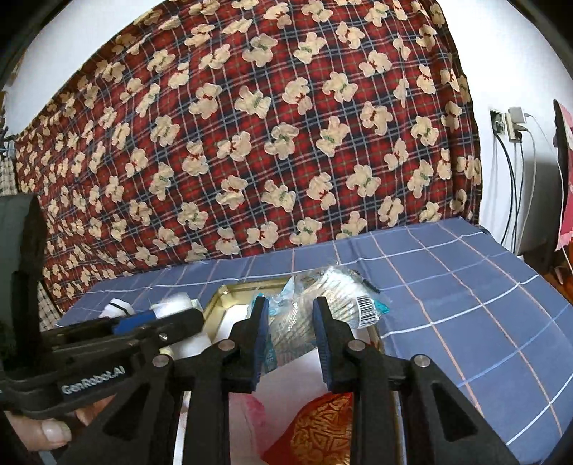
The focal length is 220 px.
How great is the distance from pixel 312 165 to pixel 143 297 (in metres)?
0.473

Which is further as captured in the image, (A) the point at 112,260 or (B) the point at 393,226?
(A) the point at 112,260

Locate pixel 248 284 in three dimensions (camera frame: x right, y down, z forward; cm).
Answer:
(-5.7, 5.3, 30.2)

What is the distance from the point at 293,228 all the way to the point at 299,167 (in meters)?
0.136

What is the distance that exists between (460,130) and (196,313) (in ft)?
1.937

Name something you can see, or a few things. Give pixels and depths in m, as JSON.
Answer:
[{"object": "barcode label", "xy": [366, 311], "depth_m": 0.130}]

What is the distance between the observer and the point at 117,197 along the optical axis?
16.51 inches

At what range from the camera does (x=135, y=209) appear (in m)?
0.439

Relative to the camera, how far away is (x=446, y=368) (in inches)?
6.15

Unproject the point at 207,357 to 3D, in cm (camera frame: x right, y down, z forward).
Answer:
(-3.0, 4.1, 6.9)

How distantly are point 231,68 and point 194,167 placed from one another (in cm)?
22.5

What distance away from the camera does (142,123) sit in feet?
1.159

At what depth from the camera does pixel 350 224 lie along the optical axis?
1.586 ft

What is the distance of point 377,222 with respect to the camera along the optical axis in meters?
0.476

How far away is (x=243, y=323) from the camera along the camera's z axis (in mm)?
96

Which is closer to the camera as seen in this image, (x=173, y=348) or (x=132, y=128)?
(x=173, y=348)

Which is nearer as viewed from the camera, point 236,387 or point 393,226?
point 236,387

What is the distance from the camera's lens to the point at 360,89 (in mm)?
351
